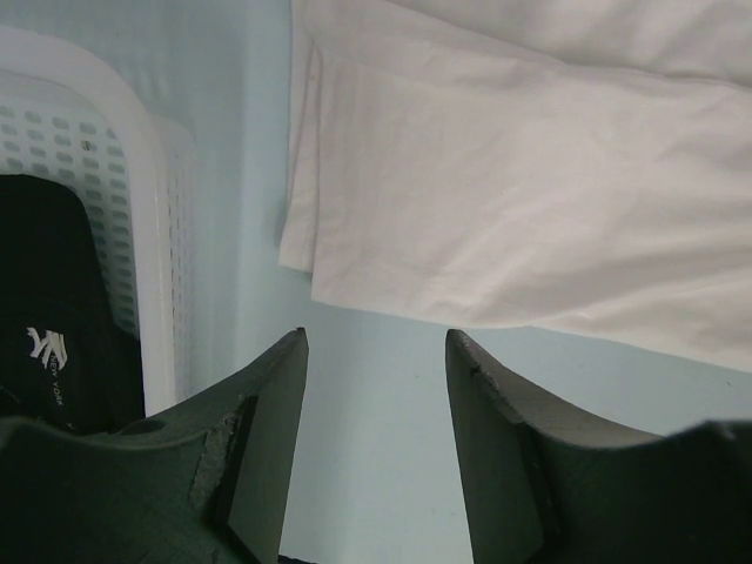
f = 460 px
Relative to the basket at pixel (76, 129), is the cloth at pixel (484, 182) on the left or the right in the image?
right
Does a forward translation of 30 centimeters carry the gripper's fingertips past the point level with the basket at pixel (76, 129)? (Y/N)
Y
